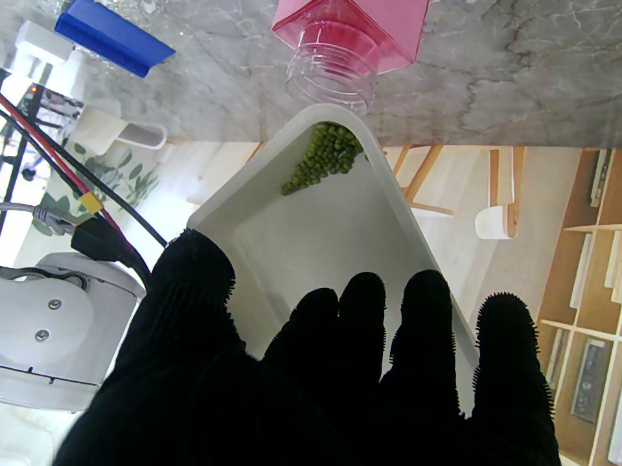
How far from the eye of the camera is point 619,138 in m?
0.365

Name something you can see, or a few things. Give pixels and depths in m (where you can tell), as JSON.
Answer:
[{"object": "green beans", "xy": [323, 156]}, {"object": "blue scraper", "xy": [113, 35], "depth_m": 0.475}]

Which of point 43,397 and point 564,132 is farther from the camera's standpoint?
point 564,132

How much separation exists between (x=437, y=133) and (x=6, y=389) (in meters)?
0.511

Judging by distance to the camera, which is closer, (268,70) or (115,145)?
(268,70)

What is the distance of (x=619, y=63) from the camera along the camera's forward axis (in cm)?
26.5

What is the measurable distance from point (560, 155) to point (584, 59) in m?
0.179

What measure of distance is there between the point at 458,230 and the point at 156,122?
757 millimetres

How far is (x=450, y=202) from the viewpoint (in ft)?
1.577

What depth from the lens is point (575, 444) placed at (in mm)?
292

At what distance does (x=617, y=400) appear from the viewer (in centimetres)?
28.8

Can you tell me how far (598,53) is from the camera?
0.264 metres

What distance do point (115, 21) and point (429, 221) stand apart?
0.469 m

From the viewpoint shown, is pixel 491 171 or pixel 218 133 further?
pixel 218 133

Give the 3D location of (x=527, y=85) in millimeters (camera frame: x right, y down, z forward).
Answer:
(211, -144, 329)

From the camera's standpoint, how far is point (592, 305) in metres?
0.331

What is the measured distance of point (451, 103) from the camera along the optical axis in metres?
0.404

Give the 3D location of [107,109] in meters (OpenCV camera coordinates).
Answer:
(-0.493, -0.300, 0.903)
